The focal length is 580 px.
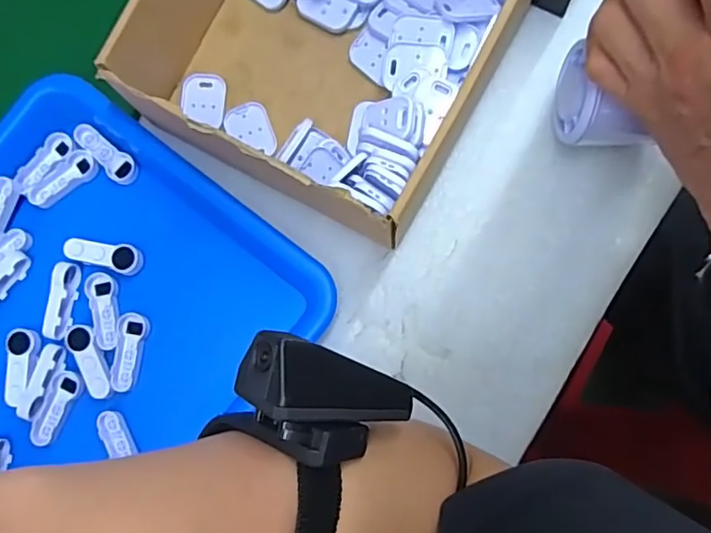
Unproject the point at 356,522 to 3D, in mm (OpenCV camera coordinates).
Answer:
(0, 99, 214)

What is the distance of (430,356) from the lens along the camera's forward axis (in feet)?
1.211

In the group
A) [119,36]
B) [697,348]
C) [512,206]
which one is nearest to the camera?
[119,36]

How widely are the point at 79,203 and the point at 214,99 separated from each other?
0.380 ft

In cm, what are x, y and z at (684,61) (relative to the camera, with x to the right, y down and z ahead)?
(14.5, -8.9, 27.3)

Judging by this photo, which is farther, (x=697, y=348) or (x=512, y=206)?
(x=697, y=348)

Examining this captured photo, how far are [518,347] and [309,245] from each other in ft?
0.494

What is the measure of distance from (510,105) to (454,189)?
67mm

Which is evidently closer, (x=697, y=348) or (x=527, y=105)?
(x=527, y=105)

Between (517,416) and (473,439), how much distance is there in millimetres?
31

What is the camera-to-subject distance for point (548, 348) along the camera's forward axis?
36.2 centimetres

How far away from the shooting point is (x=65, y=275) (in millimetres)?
380

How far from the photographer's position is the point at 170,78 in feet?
1.322

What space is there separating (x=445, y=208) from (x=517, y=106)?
3.27 inches

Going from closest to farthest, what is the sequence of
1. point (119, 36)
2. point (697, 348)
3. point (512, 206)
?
point (119, 36) < point (512, 206) < point (697, 348)

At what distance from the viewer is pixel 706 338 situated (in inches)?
18.41

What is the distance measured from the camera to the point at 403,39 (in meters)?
0.391

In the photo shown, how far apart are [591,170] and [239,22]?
0.254m

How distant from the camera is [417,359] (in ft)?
1.213

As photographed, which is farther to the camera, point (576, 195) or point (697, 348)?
point (697, 348)

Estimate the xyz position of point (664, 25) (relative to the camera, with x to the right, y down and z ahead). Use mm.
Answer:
(136, -104, 274)

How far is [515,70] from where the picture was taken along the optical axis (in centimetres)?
40.7

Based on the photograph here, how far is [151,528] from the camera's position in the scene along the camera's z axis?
0.157m
